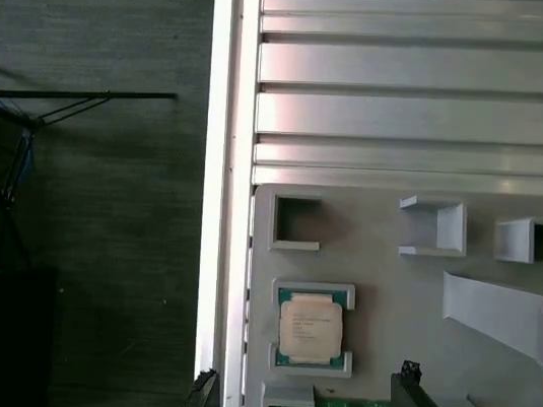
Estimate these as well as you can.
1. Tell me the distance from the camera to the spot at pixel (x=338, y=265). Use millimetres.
293 mm.
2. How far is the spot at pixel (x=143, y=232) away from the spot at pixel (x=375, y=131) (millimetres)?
978 mm.
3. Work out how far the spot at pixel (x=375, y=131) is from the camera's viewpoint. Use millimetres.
306 mm.
